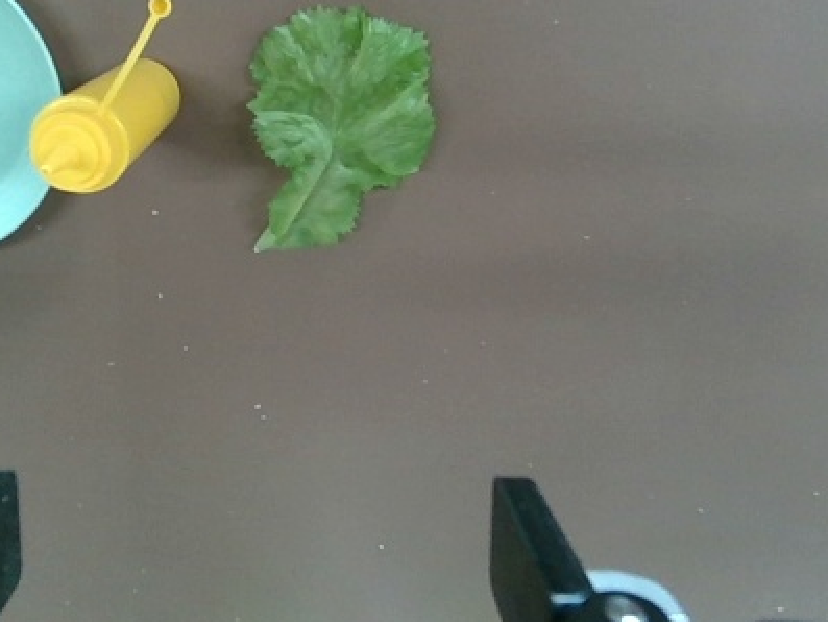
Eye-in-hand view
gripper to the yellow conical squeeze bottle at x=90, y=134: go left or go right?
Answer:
left
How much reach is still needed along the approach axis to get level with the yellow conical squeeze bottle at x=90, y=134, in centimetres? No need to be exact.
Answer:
21 cm
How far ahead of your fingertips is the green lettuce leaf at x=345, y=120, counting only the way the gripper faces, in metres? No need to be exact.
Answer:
0.35 m
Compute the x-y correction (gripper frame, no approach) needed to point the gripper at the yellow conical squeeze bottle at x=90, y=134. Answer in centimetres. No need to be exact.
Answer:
9 cm to the left and 7 cm up
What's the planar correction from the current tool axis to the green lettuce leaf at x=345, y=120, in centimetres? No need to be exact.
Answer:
3 cm to the right and 7 cm up
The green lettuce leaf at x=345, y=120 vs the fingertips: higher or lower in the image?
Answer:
higher
